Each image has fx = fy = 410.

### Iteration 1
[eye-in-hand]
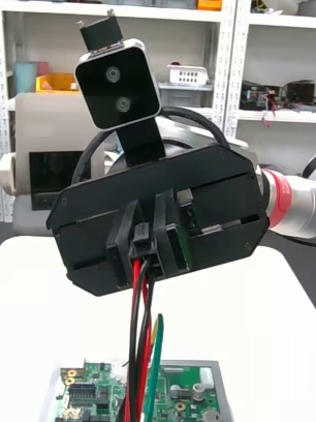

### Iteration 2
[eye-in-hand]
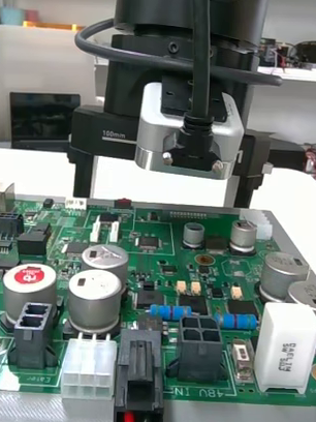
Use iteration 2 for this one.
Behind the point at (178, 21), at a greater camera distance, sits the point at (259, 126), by 265.0 cm.
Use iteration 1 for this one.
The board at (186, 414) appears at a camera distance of 41.7 cm.
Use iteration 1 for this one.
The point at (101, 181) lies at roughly 22.4 cm from the camera.
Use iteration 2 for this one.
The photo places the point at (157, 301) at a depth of 16.3 cm.
